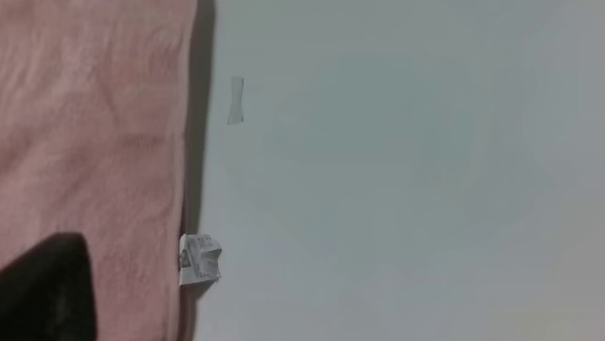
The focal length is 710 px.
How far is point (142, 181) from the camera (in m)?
0.42
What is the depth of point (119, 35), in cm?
49.3
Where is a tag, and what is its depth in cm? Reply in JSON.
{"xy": [201, 258], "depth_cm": 40.0}
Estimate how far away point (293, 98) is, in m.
0.48
